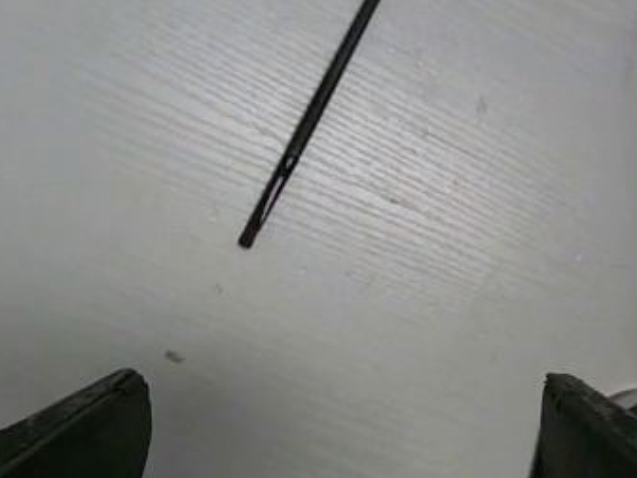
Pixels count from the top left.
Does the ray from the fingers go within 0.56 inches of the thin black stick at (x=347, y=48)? No
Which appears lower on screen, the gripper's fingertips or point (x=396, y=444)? Point (x=396, y=444)
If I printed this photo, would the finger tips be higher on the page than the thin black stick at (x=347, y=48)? No
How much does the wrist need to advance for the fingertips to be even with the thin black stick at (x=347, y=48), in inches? Approximately 6.7 inches
